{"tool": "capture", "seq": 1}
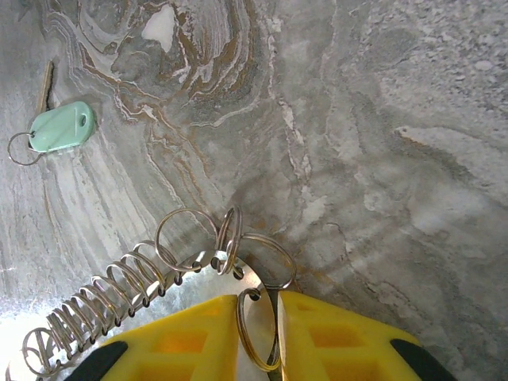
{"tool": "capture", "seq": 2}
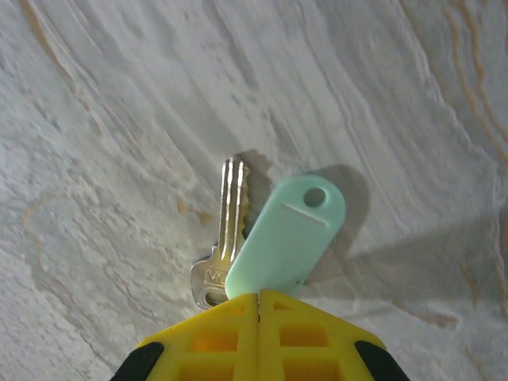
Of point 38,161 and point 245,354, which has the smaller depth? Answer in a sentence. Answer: Between point 38,161 and point 245,354, the one that comes first in depth is point 245,354.
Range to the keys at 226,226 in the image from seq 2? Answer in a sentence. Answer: By my estimate, the keys at 226,226 in the image from seq 2 is 9.1 cm from the camera.
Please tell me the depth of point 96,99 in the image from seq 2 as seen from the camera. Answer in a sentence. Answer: In camera coordinates, point 96,99 in the image from seq 2 has a depth of 7.9 cm.
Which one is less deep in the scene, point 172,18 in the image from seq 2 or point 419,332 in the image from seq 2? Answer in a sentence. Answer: Of point 172,18 in the image from seq 2 and point 419,332 in the image from seq 2, the shallower in depth is point 172,18 in the image from seq 2.
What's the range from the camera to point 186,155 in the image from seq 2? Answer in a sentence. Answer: Relative to the camera, point 186,155 in the image from seq 2 sits at a depth of 8.4 cm.
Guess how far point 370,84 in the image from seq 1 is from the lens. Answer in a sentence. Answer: Seen from the camera, point 370,84 in the image from seq 1 lies at a depth of 9.0 cm.
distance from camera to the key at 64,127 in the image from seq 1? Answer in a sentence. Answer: The distance from the camera to the key at 64,127 in the image from seq 1 comes out to 15.9 cm.
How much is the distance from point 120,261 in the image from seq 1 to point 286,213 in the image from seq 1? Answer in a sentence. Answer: Taking depth into account, point 120,261 in the image from seq 1 and point 286,213 in the image from seq 1 are 8.1 cm apart.
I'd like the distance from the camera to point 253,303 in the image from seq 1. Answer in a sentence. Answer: The distance from the camera to point 253,303 in the image from seq 1 comes out to 9.8 cm.
